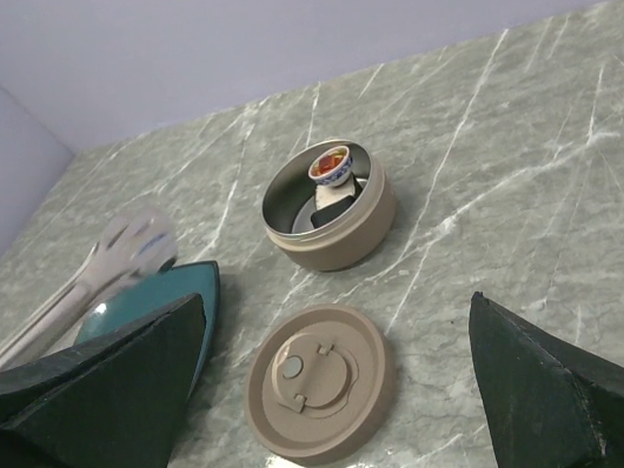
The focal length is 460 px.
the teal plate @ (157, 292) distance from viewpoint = 467 millimeters
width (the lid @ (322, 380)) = 111 millimeters
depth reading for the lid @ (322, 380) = 327 millimeters
